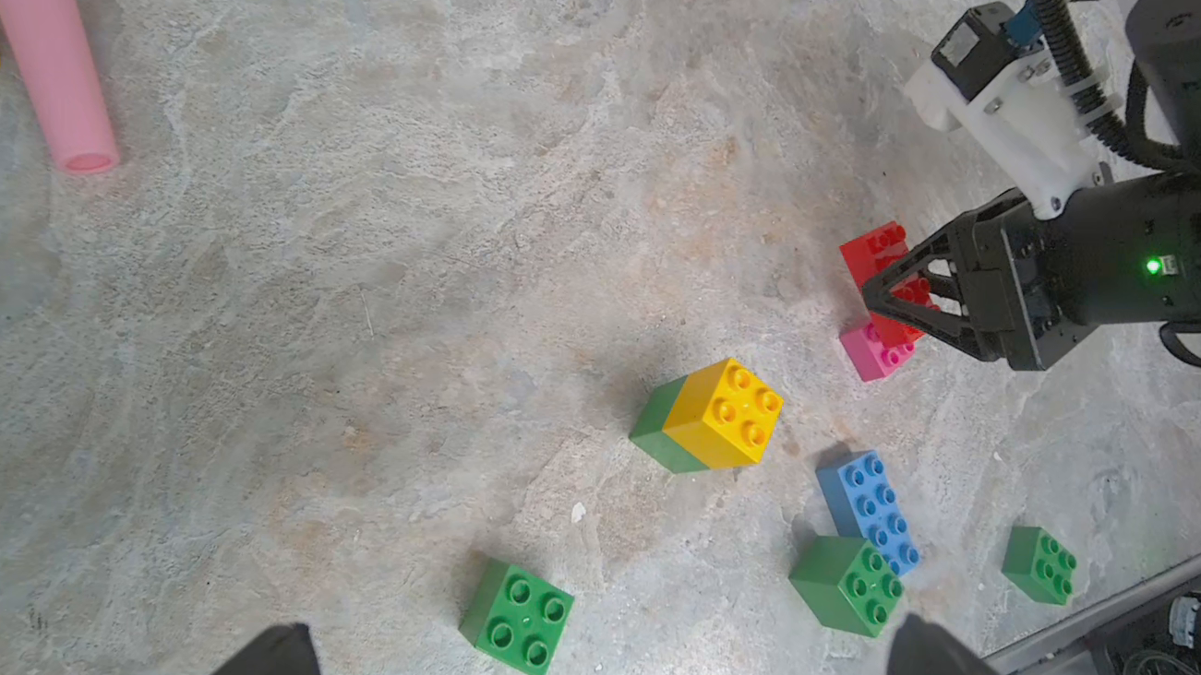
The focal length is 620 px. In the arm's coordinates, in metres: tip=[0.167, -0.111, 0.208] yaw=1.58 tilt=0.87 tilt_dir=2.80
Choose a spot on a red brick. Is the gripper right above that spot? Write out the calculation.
Red brick: pixel (872, 252)
Going straight down, the gripper lands at: (434, 566)
Offset right in the picture ≈ 0.240 m
Offset up in the picture ≈ 0.159 m
Picture right, in the arm's axes = (cos(yaw), sin(yaw)) = (cos(1.58), sin(1.58)) = (-0.009, 1.000)
Picture up, in the arm's axes = (-sin(yaw), cos(yaw)) = (-1.000, -0.009)
Move = offset right × picture right + offset up × picture up = 0.240 × (-0.009, 1.000) + 0.159 × (-1.000, -0.009) = (-0.161, 0.239) m
Target = tip + move = (0.167, -0.111) + (-0.161, 0.239) = (0.006, 0.128) m
Distance to move = √((-0.161)² + 0.239²) = 0.288 m
Lined up (within 0.02 m)? 0.288 ≥ 0.02, so no
